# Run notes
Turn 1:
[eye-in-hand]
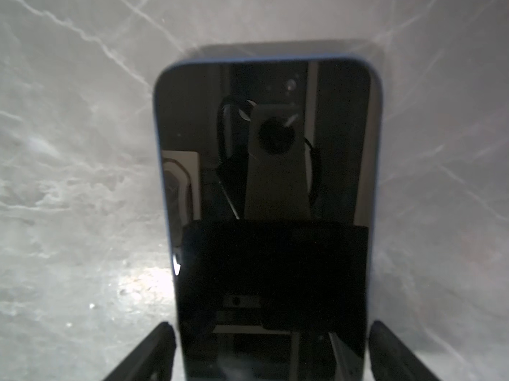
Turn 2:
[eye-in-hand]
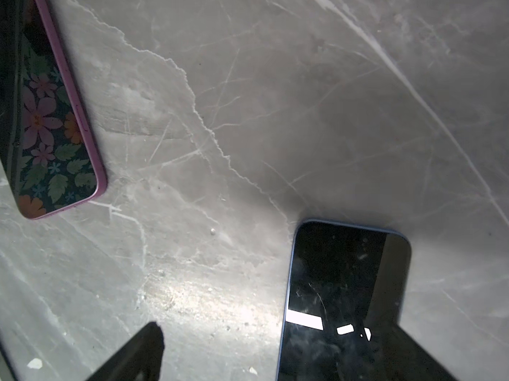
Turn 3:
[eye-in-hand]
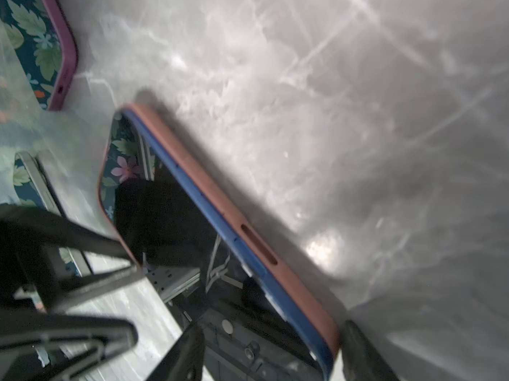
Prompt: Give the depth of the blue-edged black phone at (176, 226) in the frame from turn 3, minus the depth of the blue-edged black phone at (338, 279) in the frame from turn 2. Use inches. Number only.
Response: -1.6

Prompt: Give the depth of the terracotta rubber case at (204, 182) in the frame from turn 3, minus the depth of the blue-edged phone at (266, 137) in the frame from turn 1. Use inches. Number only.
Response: 1.2

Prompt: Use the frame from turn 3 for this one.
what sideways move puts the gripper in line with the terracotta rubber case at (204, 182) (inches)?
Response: 1.1 to the left

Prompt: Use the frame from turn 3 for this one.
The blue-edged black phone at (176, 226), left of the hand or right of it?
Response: left

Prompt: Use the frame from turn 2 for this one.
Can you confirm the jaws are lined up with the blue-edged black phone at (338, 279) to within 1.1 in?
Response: nope

